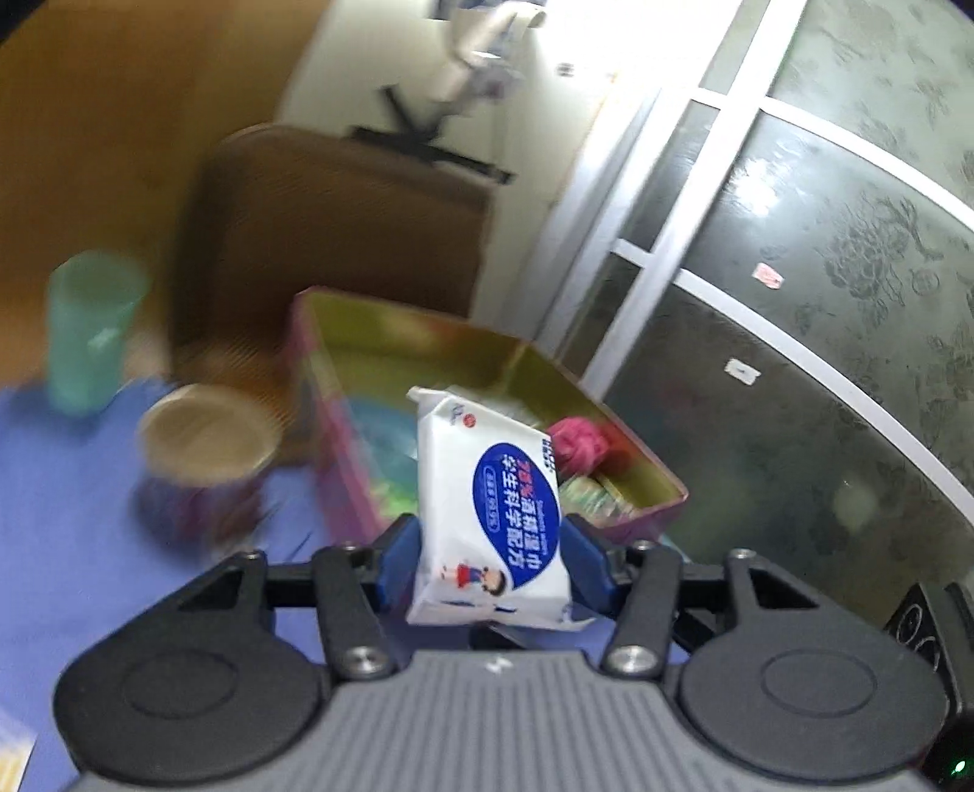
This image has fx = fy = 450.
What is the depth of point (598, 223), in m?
0.612
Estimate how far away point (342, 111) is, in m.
0.345
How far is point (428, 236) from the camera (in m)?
0.473
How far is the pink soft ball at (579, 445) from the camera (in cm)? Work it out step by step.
Actual size: about 6.3 cm
Edges: (573, 417), (587, 475)
Size in the image = sqrt((587 - 573)^2 + (475 - 417)^2) = 60 px
Distance from the camera = focal length * actual size / size in the image = 450 * 6.3 / 60 = 47.2 cm
